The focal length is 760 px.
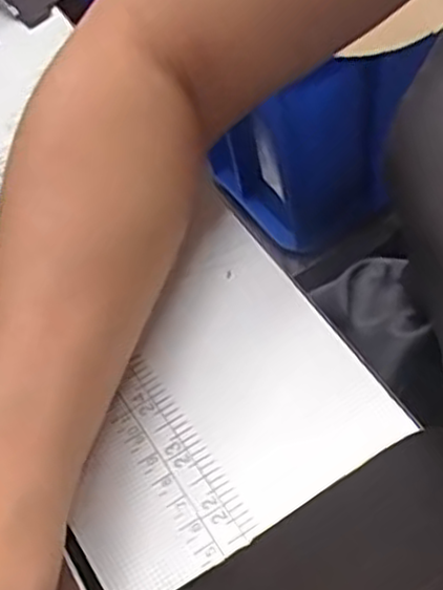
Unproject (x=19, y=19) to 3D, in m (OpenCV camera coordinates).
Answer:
(-0.101, -0.137, 0.418)

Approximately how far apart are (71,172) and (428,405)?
24.6 centimetres

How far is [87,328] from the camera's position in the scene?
9.61 inches

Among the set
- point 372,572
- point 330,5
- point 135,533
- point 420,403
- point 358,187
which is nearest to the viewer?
point 372,572

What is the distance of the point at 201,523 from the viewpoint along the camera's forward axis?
0.25 m

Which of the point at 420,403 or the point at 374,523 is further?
the point at 420,403

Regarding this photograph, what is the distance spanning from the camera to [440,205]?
0.27m

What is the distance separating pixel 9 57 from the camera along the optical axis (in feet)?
1.36

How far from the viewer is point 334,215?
625 millimetres

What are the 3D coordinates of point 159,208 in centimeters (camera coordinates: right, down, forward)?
(-2.1, -2.9, 27.1)

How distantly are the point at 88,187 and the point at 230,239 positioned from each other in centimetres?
7.7

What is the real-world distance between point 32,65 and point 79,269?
20.7 cm

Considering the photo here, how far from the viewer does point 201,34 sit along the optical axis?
0.28m

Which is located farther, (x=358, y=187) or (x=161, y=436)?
(x=358, y=187)

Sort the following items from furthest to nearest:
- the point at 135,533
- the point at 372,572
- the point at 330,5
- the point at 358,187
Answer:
1. the point at 358,187
2. the point at 330,5
3. the point at 135,533
4. the point at 372,572

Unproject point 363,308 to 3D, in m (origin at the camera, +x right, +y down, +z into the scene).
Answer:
(0.093, 0.009, 0.494)

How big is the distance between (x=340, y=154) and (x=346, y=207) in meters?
0.05

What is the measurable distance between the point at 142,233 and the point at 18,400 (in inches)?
2.86

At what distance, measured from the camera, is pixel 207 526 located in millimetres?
248

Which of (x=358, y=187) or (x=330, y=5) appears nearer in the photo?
(x=330, y=5)

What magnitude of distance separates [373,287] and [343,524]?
0.998ft

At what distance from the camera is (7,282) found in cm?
25.4

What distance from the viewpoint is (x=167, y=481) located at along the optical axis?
26.0cm
